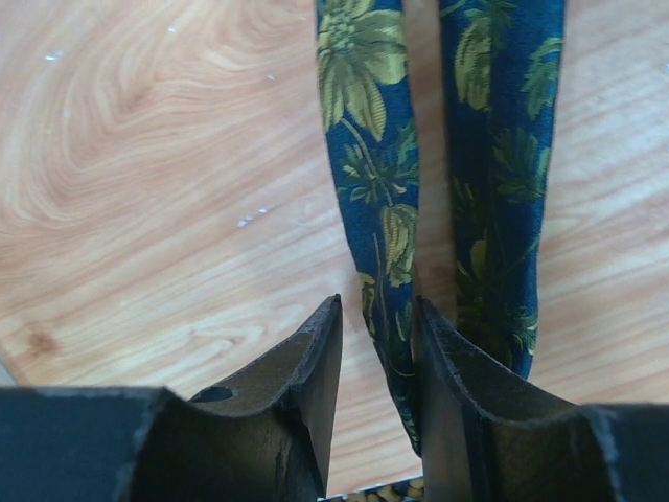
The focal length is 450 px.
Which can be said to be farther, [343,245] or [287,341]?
[343,245]

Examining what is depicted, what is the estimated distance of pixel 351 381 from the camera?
16.9 centimetres

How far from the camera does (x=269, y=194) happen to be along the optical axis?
0.155 m

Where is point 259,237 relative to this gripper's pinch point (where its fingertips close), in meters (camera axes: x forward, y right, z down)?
(0.013, -0.040, -0.023)

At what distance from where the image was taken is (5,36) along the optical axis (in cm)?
16.9

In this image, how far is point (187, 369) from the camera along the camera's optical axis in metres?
0.194

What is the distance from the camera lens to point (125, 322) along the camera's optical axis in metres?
0.196

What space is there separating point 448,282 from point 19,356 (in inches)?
8.11

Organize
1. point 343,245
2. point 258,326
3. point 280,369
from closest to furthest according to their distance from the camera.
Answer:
point 280,369
point 343,245
point 258,326

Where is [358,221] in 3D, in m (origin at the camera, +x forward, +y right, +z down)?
(0.137, 0.007, -0.009)

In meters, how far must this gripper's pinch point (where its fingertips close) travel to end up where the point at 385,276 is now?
0.017

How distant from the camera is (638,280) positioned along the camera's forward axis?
123 mm

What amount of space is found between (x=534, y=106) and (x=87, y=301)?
18.7 centimetres

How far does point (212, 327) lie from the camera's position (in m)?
0.182

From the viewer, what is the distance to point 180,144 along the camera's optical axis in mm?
160

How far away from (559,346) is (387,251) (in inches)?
2.53

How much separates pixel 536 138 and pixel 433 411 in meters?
0.075

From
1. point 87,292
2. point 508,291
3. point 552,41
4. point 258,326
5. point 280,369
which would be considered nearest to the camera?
point 280,369

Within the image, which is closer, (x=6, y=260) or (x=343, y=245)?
(x=343, y=245)

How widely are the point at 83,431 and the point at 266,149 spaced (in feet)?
0.408

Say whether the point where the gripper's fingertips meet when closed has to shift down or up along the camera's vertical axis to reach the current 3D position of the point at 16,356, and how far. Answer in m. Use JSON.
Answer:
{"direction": "down", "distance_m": 0.031}

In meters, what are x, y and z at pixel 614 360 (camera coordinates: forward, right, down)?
(0.133, 0.088, 0.034)

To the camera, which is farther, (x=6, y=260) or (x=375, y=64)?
(x=6, y=260)

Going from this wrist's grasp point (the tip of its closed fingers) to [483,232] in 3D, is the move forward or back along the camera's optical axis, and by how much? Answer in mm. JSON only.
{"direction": "back", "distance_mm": 19}

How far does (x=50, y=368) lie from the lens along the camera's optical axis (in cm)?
22.2

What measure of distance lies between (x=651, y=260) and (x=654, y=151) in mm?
31

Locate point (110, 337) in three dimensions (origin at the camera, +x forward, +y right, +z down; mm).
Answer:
(202, -95, 37)
